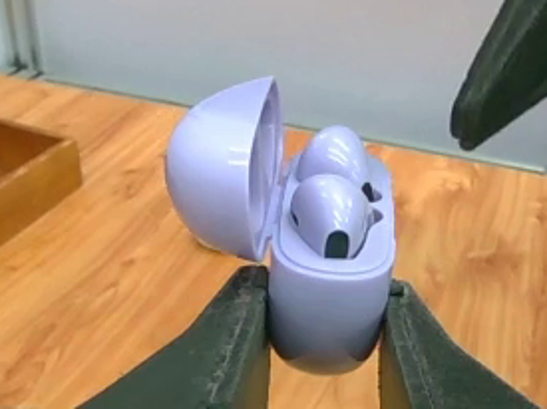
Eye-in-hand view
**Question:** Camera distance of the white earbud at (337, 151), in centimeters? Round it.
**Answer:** 13cm

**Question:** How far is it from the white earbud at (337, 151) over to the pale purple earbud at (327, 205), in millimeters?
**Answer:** 15mm

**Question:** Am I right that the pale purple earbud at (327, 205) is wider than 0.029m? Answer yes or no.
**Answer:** no

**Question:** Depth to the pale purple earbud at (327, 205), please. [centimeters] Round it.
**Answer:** 12cm

